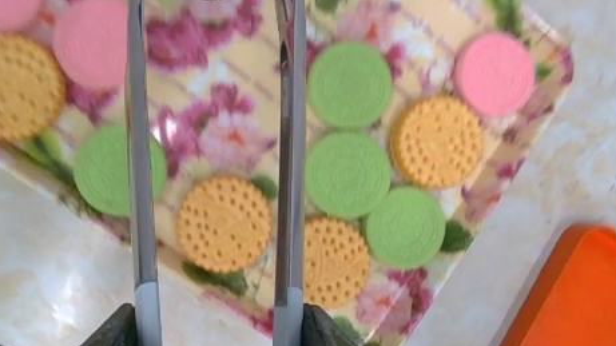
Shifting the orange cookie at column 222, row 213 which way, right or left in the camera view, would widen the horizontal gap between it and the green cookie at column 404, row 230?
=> left
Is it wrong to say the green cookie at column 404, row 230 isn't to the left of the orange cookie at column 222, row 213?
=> no
